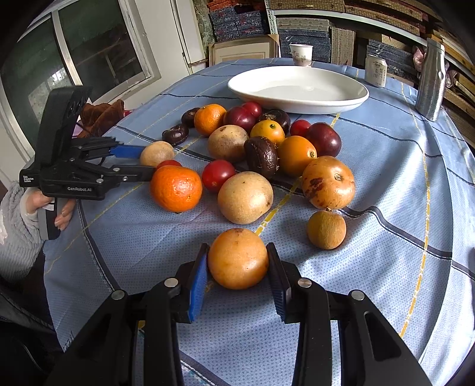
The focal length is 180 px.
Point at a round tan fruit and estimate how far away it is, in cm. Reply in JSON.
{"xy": [238, 260], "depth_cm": 9.8}
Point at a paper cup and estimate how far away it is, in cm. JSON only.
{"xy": [300, 51], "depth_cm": 37.0}
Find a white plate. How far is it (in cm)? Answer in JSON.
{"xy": [291, 89], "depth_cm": 30.4}
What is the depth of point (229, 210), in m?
0.135
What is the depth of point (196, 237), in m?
0.141
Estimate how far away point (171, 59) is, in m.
1.074
